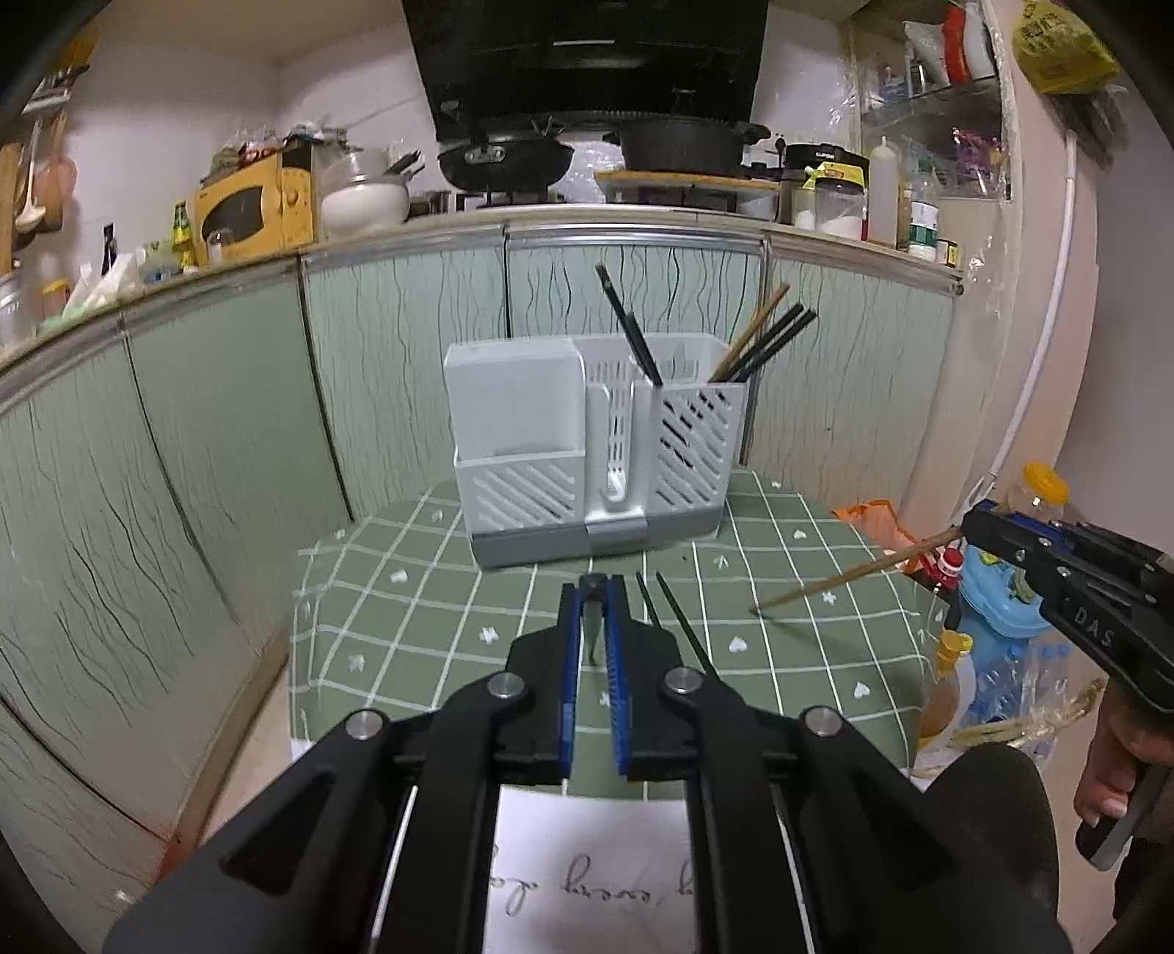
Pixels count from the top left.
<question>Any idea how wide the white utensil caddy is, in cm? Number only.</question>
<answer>24.6</answer>
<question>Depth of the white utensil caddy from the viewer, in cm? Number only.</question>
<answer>36.3</answer>
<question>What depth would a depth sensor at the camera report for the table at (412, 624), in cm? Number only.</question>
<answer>33.6</answer>
